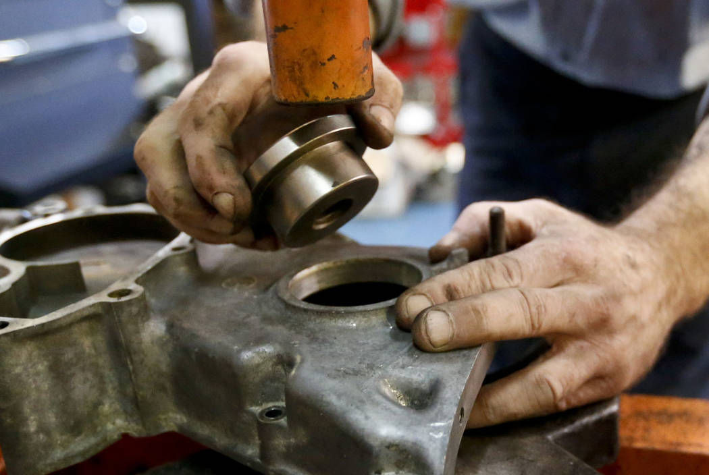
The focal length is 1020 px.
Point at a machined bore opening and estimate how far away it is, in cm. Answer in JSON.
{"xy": [354, 281], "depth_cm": 52.3}
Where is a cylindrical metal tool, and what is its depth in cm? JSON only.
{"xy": [312, 181], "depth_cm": 45.9}
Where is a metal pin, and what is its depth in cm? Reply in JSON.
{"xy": [496, 232], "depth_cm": 51.5}
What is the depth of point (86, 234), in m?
0.602
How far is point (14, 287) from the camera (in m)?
0.499
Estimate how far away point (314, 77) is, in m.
0.408
